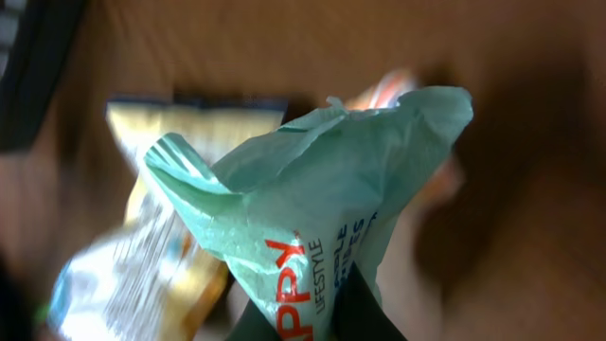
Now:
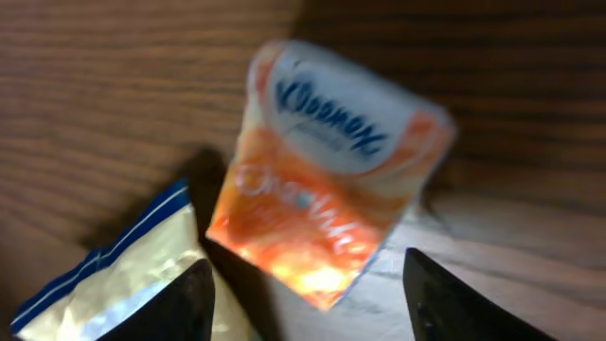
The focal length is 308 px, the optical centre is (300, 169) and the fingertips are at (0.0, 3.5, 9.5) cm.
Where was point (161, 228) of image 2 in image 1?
[257, 115]
